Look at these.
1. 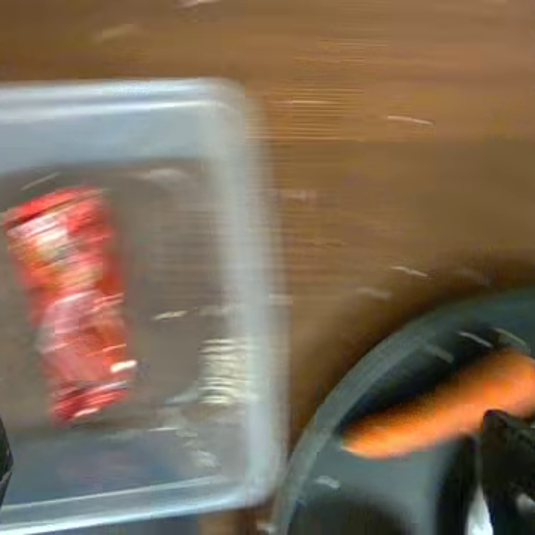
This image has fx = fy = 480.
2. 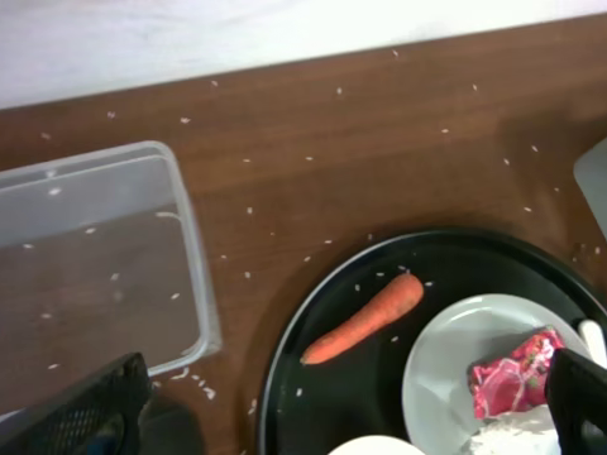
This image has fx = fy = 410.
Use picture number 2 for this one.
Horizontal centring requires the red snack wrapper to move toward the left.
